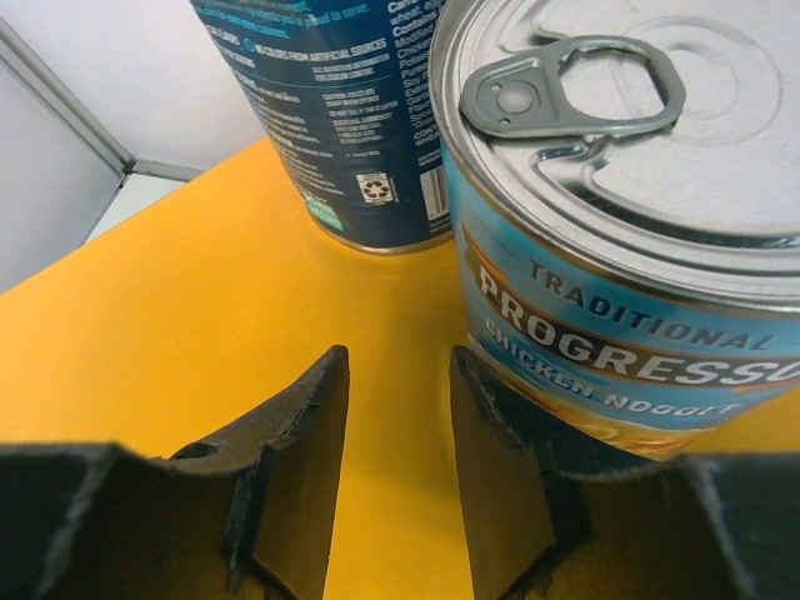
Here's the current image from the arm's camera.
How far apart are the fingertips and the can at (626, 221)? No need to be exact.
Measured at the fingertips, my distance to the can at (626, 221) is 93mm.
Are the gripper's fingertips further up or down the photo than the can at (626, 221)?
The gripper's fingertips are further down in the photo.
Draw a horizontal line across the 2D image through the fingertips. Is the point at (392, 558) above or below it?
The point at (392, 558) appears below the fingertips in the 2D image.
